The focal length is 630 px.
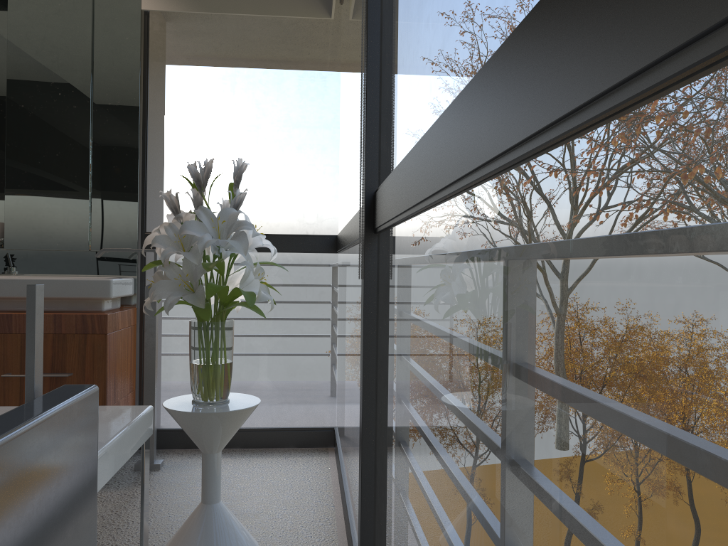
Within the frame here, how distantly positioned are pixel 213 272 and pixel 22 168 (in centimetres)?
149

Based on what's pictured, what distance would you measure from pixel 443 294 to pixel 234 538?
42.3 inches

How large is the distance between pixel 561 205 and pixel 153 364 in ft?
6.52

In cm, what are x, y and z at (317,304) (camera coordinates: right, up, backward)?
(-41, -34, -558)

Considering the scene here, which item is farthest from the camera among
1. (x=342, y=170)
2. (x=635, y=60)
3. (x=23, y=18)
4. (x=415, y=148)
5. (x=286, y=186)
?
(x=286, y=186)

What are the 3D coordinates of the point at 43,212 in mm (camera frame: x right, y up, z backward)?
(-1554, 264, -3053)

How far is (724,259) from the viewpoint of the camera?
1.52 meters

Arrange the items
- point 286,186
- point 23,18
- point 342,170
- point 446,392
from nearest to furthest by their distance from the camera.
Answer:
point 446,392, point 23,18, point 342,170, point 286,186

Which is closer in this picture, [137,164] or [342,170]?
[137,164]

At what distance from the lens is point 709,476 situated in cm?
278

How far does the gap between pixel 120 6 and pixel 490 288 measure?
2.54 m

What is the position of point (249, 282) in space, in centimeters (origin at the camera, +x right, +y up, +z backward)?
(-36, -5, -197)

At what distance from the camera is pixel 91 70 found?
308 centimetres

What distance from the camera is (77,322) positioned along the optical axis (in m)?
2.63

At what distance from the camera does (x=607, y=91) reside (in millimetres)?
301

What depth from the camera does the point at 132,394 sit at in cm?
304

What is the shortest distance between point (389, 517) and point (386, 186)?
1.55m

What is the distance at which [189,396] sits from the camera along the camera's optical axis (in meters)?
2.11

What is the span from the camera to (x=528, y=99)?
16.0 inches

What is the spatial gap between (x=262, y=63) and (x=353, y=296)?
698 cm

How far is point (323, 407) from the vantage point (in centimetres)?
823

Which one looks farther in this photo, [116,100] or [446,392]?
[116,100]

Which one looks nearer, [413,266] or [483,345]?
[413,266]
